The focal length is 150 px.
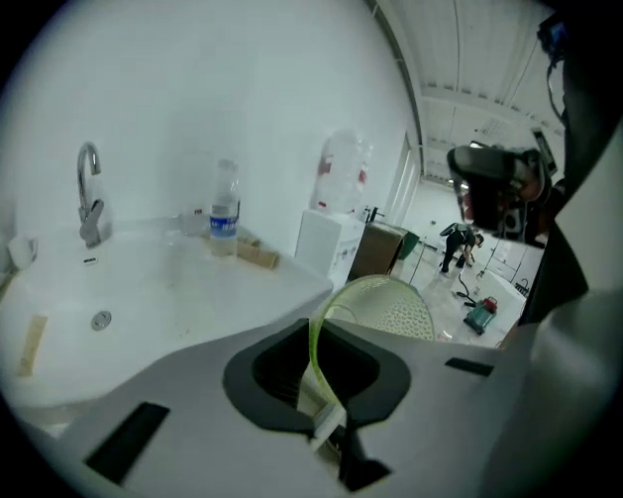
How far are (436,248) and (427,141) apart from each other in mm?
3479

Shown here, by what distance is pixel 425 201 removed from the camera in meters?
4.12

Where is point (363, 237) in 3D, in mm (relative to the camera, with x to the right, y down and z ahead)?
(514, -116, 1417)

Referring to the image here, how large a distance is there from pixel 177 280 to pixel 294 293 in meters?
0.26

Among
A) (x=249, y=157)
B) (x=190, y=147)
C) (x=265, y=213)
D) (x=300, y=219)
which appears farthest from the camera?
(x=300, y=219)

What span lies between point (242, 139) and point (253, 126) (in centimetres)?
7.0

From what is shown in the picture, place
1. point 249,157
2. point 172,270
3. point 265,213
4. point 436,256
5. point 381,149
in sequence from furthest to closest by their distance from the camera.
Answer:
1. point 436,256
2. point 381,149
3. point 265,213
4. point 249,157
5. point 172,270

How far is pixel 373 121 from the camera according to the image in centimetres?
99.0

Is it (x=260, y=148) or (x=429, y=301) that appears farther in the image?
(x=429, y=301)

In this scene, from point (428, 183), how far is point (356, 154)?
16.972 ft

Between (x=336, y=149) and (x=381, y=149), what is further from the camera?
(x=381, y=149)

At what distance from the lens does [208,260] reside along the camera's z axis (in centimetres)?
32.7

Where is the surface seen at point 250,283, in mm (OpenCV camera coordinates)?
(-130, 74, 300)

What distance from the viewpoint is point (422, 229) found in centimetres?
437.0

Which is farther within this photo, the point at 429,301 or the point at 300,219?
the point at 429,301

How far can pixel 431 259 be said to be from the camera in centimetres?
335.3

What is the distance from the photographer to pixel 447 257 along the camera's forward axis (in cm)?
252.6

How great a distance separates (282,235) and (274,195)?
0.23 m

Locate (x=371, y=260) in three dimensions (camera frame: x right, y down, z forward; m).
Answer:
(0.592, 0.117, 1.405)

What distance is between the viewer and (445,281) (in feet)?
7.62

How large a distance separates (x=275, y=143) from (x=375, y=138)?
1085 millimetres

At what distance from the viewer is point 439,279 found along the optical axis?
2332 mm

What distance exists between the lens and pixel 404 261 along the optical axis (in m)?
2.74
